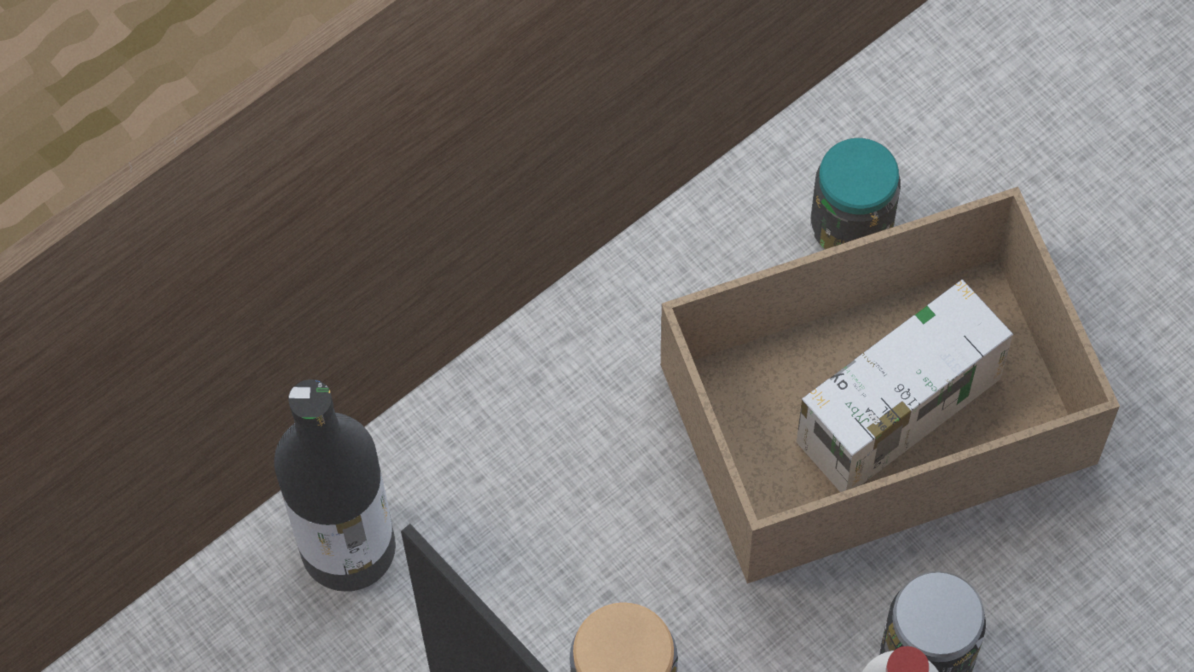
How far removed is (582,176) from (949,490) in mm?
699

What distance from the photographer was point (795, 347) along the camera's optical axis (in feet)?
7.998

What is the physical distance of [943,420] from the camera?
7.890ft

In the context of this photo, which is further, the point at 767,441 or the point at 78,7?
the point at 78,7

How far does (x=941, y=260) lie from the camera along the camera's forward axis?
7.967ft

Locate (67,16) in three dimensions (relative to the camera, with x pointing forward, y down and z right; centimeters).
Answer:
(332.7, -35.5, -58.9)

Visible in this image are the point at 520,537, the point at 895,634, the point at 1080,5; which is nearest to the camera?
the point at 895,634

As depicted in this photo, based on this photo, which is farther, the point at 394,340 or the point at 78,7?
the point at 78,7

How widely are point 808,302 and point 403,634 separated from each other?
0.419 meters

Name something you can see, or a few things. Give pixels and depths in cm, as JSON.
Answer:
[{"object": "bottle", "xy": [333, 493], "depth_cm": 218.1}]

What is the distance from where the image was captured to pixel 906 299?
245.4cm

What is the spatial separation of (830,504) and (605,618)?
0.192m

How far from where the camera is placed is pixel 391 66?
2449 mm

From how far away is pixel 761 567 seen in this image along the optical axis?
2334 millimetres

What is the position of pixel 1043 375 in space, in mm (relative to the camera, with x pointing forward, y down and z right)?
(2425, 32, 362)

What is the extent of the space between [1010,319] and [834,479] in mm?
208

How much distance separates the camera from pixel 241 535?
238.0cm

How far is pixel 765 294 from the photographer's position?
2365mm
